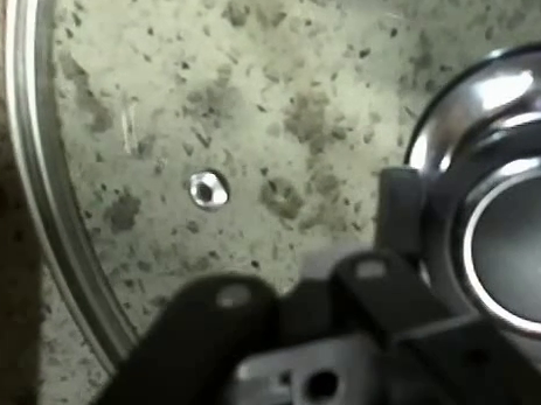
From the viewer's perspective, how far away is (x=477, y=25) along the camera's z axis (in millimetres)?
186

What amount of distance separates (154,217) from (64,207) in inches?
0.97

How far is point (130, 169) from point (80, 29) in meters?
0.037

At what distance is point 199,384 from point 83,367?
168 mm

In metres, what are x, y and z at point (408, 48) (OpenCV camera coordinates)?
(0.031, -0.035, 0.194)

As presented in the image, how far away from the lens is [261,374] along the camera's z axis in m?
0.114

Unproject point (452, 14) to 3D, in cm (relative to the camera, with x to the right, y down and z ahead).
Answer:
(4.1, -4.2, 18.7)

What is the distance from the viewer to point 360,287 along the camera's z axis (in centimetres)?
11.8

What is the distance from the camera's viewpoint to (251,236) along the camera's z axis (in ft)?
0.744

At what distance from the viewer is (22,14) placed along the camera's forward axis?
0.225m

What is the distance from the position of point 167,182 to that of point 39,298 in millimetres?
56

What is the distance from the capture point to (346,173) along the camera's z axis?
211mm

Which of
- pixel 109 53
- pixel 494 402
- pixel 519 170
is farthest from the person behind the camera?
pixel 109 53

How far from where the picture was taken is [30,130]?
0.774 ft

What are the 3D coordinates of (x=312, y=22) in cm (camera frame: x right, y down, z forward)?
(1.0, -4.2, 19.9)

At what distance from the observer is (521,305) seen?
151 millimetres

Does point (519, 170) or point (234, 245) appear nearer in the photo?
point (519, 170)

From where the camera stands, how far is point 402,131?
0.202m

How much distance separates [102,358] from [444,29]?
134mm

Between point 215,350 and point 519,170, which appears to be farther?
point 519,170

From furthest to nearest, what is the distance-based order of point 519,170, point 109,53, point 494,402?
point 109,53 → point 519,170 → point 494,402

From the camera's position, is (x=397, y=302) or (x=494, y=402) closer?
(x=494, y=402)

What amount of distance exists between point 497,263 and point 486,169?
17 mm
